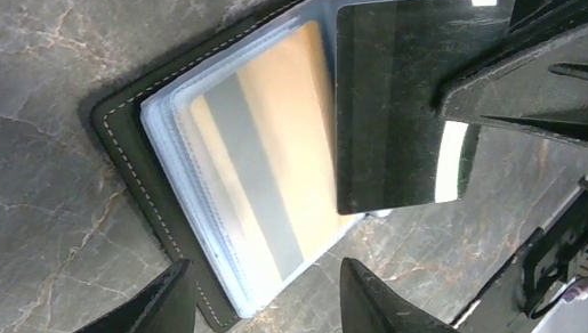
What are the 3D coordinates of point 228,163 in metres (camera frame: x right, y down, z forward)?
(-0.021, -0.001, 0.156)

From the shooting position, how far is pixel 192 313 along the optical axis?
133mm

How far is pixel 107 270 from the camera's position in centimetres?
15.2

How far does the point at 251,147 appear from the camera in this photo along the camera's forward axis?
16.0 centimetres

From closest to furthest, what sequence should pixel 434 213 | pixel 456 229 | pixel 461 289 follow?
pixel 434 213 → pixel 456 229 → pixel 461 289

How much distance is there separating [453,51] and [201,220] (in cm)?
9.7

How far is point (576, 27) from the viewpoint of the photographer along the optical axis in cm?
15.2

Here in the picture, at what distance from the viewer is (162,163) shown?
143 millimetres

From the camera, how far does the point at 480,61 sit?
0.168 meters

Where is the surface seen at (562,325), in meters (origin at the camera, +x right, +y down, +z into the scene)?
(0.263, 0.157, 0.482)

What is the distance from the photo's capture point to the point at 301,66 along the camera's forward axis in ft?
0.539

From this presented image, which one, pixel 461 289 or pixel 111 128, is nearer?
pixel 111 128

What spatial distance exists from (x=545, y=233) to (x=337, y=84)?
28.5 centimetres

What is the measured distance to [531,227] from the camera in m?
0.356

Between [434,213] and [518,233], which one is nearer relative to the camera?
[434,213]

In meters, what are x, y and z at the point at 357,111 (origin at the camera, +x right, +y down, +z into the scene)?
(0.021, -0.018, 0.170)

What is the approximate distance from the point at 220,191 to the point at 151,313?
0.213 ft

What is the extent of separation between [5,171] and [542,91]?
16.3 centimetres

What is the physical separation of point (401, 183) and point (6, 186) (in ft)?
0.427

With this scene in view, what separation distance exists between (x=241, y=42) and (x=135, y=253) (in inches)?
2.94

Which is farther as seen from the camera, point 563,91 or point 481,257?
point 481,257

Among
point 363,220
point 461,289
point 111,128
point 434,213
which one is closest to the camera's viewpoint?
point 111,128

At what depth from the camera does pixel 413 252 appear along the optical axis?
10.45 inches
